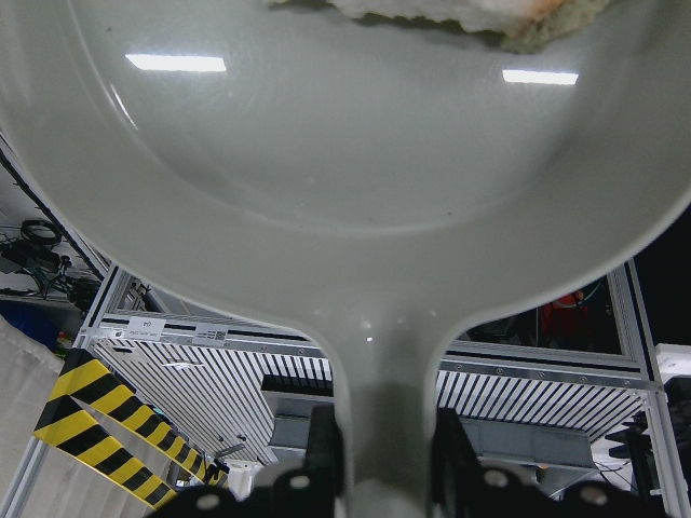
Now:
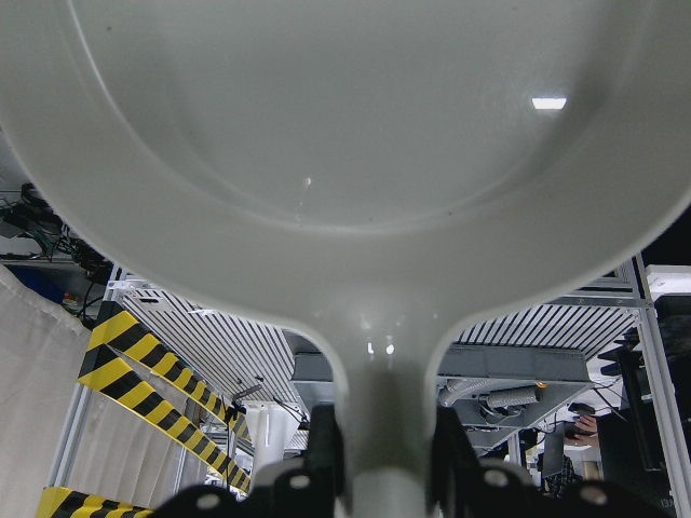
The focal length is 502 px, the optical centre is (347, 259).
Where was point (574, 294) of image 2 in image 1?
[576, 370]
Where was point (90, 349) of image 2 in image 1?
[51, 399]
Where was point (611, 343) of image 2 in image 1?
[618, 425]
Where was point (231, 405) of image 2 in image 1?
[213, 463]
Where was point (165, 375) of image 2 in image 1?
[137, 429]
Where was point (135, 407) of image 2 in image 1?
[98, 464]
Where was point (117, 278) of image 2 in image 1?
[90, 325]
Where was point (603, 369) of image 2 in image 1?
[610, 450]
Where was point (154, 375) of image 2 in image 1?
[125, 429]
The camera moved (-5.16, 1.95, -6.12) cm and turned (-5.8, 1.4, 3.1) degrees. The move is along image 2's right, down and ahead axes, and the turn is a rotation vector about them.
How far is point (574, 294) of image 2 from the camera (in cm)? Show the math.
Same point in image 1: (576, 370)
Lens distortion: small
Corrected for the turn = (576, 370) rotated by (5.8, -1.4, -3.1) degrees = (562, 305)
Shift in x = 562 - 574 = -12 px
Pixels from centre = 562 - 347 = 215 px
Depth = (focal length · move right - pixels from centre · move ahead) / shift = (502 · (-5.16) - 215 · (-6.12)) / (-12) = (-2590.32 - (-1315.8)) / (-12) = -1274.52 / (-12) = 106.2 cm
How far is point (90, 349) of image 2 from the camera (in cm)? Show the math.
Same point in image 1: (51, 399)
Lens distortion: small
Corrected for the turn = (51, 399) rotated by (5.8, -1.4, -3.1) degrees = (48, 363)
Shift in x = 48 - 90 = -42 px
Pixels from centre = 48 - 347 = -299 px
Depth = (focal length · move right - pixels from centre · move ahead) / shift = (502 · (-5.16) - (-299) · (-6.12)) / (-42) = (-2590.32 - 1829.88) / (-42) = -4420.2 / (-42) = 105.2 cm
